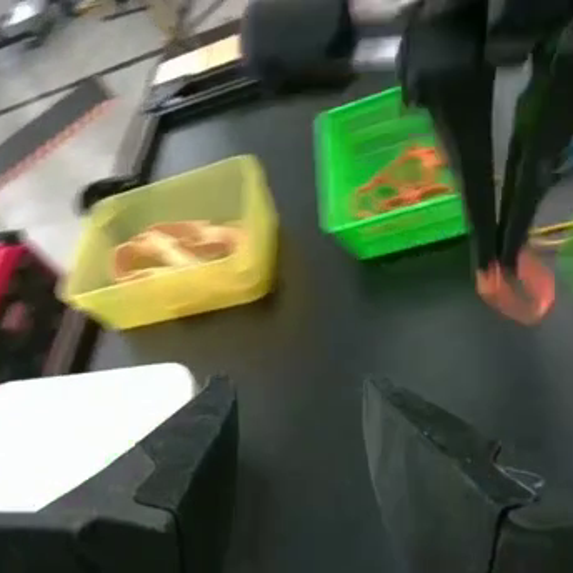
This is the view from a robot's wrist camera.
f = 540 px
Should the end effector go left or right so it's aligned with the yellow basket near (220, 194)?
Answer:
For the yellow basket near (220, 194), it's left.
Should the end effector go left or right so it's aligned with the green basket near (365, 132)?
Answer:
For the green basket near (365, 132), it's right.
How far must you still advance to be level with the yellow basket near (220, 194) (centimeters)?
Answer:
42.9 centimeters or so.
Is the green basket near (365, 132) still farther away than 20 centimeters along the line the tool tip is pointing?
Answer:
Yes
